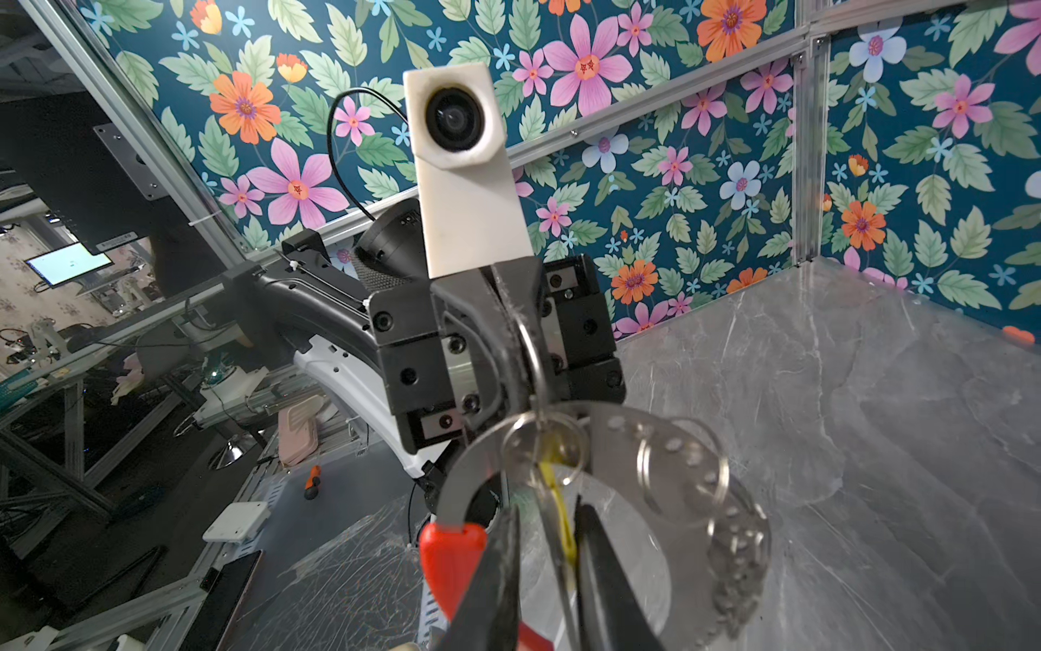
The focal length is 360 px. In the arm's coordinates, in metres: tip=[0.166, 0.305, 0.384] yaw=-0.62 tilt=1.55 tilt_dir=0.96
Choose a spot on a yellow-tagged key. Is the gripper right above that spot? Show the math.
Yellow-tagged key: at (563, 524)
Going straight down, the gripper lands: below the image
Error right in the image ≈ 0.008 m
Error up in the image ≈ -0.008 m, ignoring height (the point only appears above the landing spot because of the viewpoint)
Image right, in the arm's axes = (cos(yaw), sin(yaw)) = (cos(-0.62), sin(-0.62)) = (0.814, -0.581)
Image up, in the arm's axes = (-sin(yaw), cos(yaw)) = (0.581, 0.814)
Move = error right × image right + error up × image up = 0.008 × (0.814, -0.581) + (-0.008) × (0.581, 0.814) = (0.002, -0.011) m
Goal = tip + move = (0.166, 0.305) + (0.002, -0.011) = (0.168, 0.294) m
Distance to move = √(0.002² + (-0.011)²) = 0.011 m
Lined up (within 0.02 m)? 0.011 < 0.02, so yes
